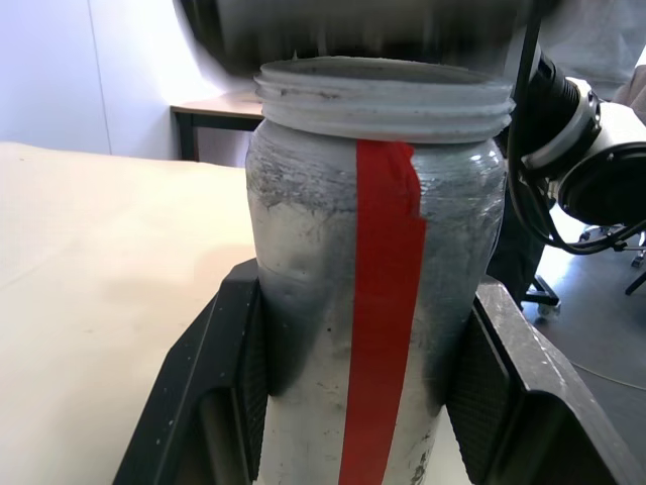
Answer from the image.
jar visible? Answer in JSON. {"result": true}
